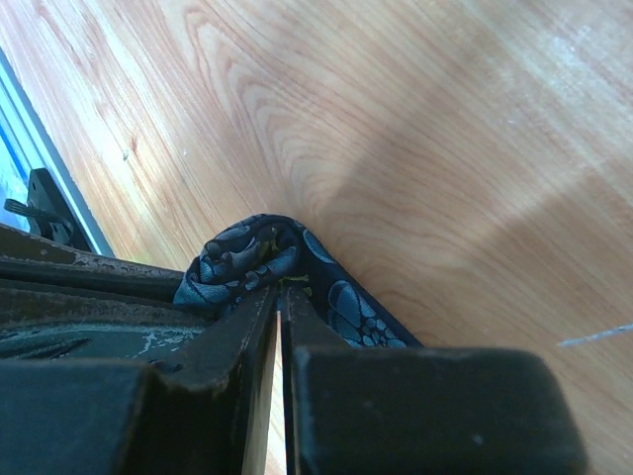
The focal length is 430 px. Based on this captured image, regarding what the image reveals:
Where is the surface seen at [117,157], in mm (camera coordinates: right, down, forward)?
(-112, -45, 233)

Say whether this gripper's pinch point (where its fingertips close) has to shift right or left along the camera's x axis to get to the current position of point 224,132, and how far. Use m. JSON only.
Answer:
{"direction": "left", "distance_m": 0.023}

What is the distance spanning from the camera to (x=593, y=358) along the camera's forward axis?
101 millimetres

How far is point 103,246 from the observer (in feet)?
0.909

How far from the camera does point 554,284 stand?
4.02 inches

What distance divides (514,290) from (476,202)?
2.4 cm

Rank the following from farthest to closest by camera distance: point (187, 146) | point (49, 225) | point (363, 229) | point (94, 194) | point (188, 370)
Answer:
point (49, 225)
point (94, 194)
point (187, 146)
point (363, 229)
point (188, 370)

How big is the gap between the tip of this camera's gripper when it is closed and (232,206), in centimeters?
4.5

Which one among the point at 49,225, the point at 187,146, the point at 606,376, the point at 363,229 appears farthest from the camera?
the point at 49,225

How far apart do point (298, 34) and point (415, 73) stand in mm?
43

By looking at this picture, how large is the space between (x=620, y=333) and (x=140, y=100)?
0.204m

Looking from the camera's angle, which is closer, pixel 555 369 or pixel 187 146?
pixel 555 369

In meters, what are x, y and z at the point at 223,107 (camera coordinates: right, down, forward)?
(-0.036, -0.050, 0.162)

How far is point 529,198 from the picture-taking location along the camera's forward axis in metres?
0.101

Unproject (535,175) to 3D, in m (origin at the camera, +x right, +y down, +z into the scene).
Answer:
(0.050, -0.014, 0.099)

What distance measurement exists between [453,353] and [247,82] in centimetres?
13.7

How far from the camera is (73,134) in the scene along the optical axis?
0.865 ft

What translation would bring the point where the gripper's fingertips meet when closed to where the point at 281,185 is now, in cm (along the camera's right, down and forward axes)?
(0.1, -3.6, 0.4)

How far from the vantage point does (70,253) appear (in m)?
0.098

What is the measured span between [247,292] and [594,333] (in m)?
0.087

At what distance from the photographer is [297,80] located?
0.135 meters

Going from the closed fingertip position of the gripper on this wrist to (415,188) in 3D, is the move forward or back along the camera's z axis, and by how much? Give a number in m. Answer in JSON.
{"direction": "back", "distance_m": 0.030}

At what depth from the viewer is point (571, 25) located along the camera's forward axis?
0.285 feet

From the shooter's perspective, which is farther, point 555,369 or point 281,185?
point 281,185

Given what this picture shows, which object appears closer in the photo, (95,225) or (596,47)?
(596,47)

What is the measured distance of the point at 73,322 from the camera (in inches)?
3.51

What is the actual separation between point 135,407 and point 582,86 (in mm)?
99
